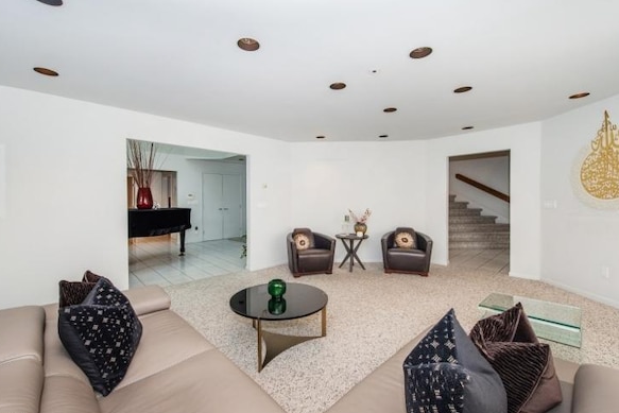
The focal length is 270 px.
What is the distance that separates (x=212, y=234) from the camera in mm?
8293

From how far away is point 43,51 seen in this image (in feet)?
7.13

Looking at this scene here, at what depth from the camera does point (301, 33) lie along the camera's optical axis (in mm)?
1916

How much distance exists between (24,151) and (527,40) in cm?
487

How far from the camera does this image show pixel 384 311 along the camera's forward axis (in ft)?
10.4

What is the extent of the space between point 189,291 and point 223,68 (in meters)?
2.96

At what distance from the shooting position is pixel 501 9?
1.72 metres

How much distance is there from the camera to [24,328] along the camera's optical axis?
1340 millimetres

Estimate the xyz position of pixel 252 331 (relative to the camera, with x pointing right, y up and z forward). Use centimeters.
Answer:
(-57, -124, 272)

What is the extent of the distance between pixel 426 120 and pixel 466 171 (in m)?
4.88

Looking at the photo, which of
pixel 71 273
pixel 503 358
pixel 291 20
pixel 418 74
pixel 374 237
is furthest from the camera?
pixel 374 237

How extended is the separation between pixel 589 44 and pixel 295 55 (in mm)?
2276

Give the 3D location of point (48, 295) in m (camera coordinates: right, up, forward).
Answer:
(-3.01, -1.03, 3.13)

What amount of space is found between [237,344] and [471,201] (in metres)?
7.84

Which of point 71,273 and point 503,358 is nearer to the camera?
point 503,358

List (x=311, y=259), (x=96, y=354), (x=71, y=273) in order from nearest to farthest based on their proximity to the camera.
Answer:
(x=96, y=354)
(x=71, y=273)
(x=311, y=259)

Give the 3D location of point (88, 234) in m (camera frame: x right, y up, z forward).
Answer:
(-2.73, -0.34, 3.36)

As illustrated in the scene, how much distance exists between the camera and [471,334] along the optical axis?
1.16m

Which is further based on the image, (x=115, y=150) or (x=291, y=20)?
(x=115, y=150)

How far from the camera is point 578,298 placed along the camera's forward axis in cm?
354

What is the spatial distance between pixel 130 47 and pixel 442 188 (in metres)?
5.17

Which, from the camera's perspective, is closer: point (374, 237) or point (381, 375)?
point (381, 375)

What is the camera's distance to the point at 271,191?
17.4ft
